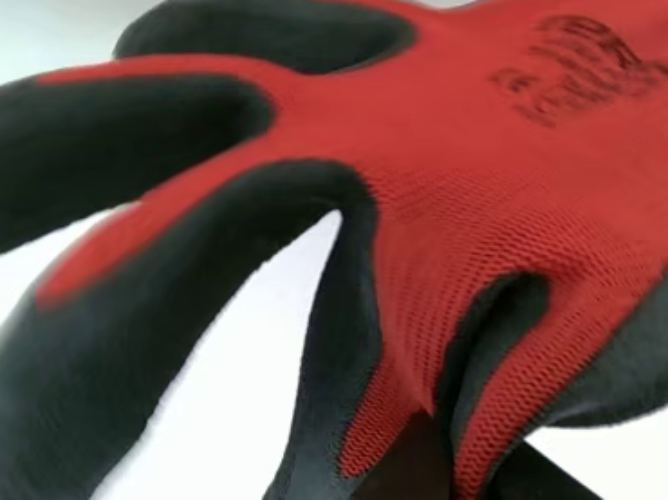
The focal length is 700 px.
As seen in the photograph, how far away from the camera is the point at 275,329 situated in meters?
0.272

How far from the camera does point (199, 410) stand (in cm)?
27.9

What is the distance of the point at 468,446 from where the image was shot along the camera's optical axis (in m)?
0.088

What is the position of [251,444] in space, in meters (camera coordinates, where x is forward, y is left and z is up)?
(0.275, 0.033, -0.077)

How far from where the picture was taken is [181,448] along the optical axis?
280mm

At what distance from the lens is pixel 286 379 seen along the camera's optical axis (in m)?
0.271

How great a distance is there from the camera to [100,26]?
283 millimetres

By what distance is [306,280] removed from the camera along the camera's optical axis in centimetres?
27.0

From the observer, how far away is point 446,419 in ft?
0.317

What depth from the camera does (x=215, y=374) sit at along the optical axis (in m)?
0.277
